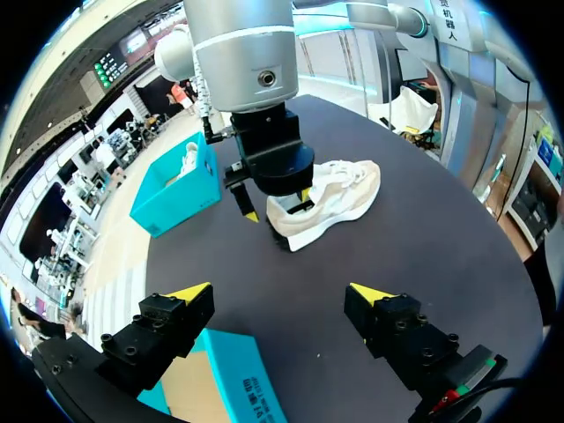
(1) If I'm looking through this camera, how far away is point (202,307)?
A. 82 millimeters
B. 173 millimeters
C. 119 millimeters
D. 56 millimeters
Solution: A.
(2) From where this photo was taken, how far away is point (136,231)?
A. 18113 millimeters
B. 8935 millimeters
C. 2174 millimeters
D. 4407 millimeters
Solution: C.
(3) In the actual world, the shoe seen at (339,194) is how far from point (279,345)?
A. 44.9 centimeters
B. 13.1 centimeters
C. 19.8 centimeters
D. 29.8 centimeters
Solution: D.
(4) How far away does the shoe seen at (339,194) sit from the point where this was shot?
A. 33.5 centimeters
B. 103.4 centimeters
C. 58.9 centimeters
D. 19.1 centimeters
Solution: A.
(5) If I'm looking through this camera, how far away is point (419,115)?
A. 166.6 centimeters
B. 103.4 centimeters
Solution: B.
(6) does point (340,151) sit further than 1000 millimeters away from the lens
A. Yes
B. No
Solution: B.
